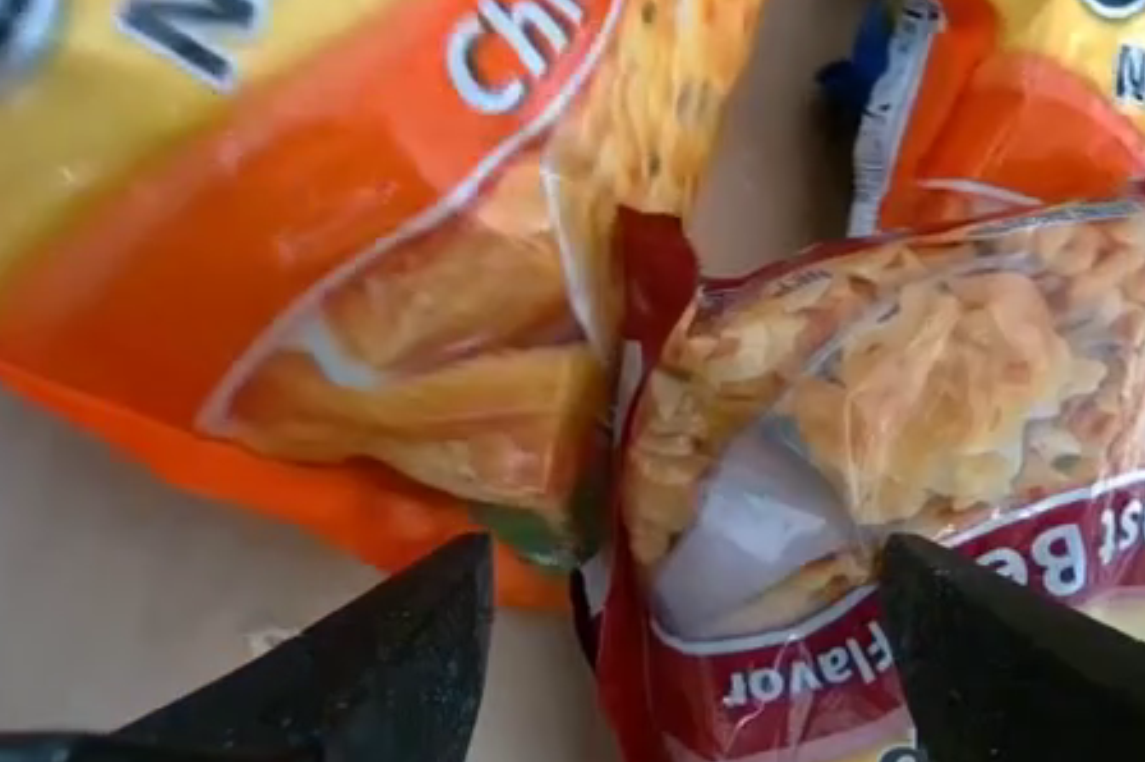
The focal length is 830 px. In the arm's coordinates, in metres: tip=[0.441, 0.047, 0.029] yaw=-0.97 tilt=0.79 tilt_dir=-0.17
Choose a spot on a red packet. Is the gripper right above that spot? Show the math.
Red packet: at (985, 438)
Going straight down, the gripper lands at: (644, 565)
Error right in the image ≈ 0.036 m
Error up in the image ≈ 0.017 m
Image right, in the arm's axes = (cos(yaw), sin(yaw)) = (cos(-0.97), sin(-0.97)) = (0.565, -0.825)
Image up, in the arm's axes = (-sin(yaw), cos(yaw)) = (0.825, 0.565)
Move = error right · image right + error up · image up = 0.036 · (0.565, -0.825) + 0.017 · (0.825, 0.565) = (0.034, -0.020) m
Goal = tip + move = (0.441, 0.047) + (0.034, -0.020) = (0.475, 0.027) m
Distance to move = √(0.034² + (-0.020)²) = 0.039 m
Lined up (within 0.02 m)? 0.039 ≥ 0.02, so no
